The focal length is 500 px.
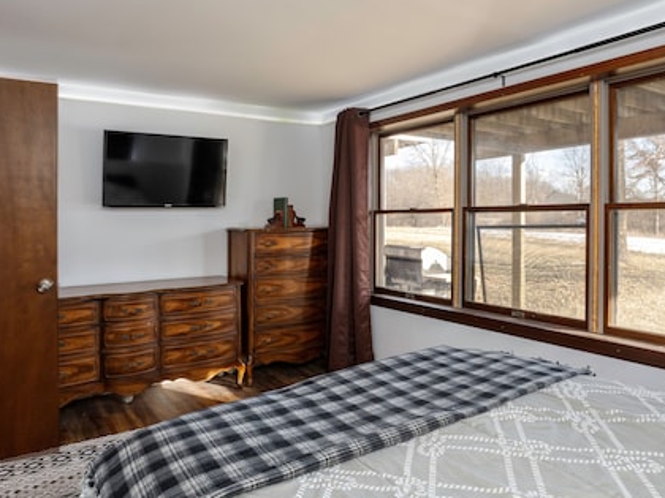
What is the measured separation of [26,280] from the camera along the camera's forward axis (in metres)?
2.71

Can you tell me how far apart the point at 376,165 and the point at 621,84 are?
195 centimetres

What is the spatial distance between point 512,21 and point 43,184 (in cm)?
265

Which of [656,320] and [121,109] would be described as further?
[121,109]

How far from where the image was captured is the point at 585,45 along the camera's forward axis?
2.62m

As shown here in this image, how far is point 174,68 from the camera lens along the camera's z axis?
10.6 feet

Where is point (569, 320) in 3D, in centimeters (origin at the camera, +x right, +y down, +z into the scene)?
(134, 40, 291)

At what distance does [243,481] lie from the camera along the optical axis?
115 cm

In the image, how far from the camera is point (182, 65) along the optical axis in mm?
3172

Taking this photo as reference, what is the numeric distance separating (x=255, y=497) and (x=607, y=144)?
2501mm

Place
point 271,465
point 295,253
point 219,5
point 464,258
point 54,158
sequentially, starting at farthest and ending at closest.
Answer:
1. point 295,253
2. point 464,258
3. point 54,158
4. point 219,5
5. point 271,465

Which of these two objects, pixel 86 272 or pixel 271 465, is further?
pixel 86 272

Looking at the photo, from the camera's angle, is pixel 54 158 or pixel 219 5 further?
pixel 54 158

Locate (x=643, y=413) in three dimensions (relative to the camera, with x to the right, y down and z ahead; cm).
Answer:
(95, 50, 160)

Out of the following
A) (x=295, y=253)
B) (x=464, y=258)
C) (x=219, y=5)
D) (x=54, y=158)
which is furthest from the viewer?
(x=295, y=253)

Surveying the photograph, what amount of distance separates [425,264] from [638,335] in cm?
156

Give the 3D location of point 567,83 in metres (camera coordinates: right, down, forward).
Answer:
(1.30, -0.92, 2.75)

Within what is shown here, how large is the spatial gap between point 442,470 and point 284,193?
361 cm

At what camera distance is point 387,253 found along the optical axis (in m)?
4.21

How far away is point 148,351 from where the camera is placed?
3508 millimetres

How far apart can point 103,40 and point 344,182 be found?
2019 millimetres

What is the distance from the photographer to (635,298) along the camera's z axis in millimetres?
2651

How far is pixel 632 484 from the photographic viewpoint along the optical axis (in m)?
1.21
